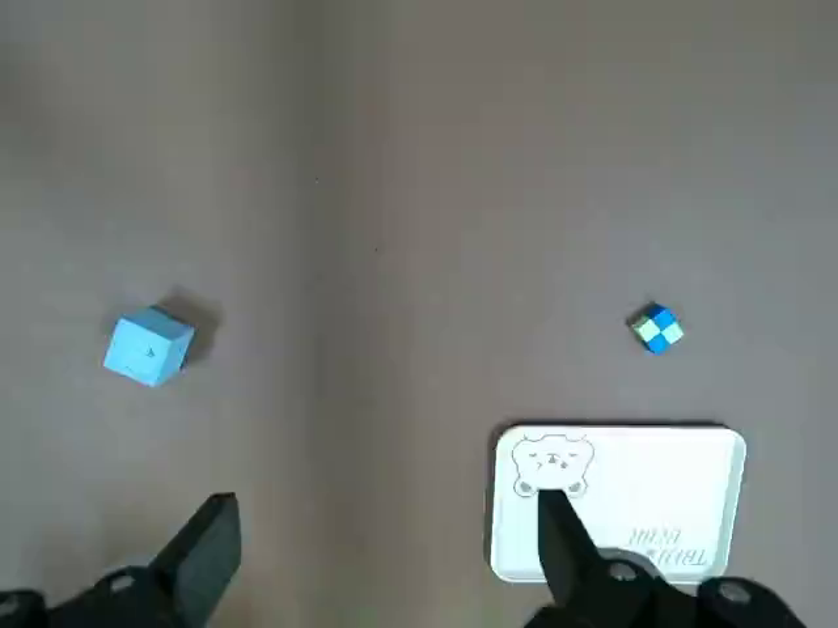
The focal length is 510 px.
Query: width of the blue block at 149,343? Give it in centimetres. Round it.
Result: 8 centimetres
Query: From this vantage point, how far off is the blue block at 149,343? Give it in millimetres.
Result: 551 millimetres
